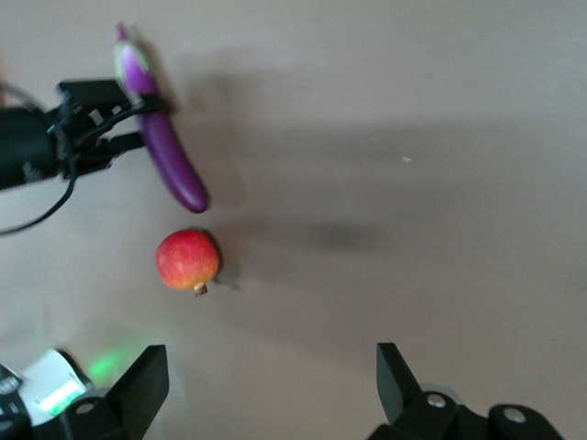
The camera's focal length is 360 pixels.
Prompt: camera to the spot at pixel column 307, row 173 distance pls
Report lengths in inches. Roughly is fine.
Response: 15 in.

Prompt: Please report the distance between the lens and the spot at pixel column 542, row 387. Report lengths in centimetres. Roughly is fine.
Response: 32 cm.

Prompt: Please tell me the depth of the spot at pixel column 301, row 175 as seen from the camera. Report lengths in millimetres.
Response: 382 mm.

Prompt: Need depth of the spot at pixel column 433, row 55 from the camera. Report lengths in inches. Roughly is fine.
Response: 11 in.

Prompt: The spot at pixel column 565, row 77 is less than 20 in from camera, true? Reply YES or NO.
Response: YES.

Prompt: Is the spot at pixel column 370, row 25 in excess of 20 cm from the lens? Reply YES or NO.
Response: YES.

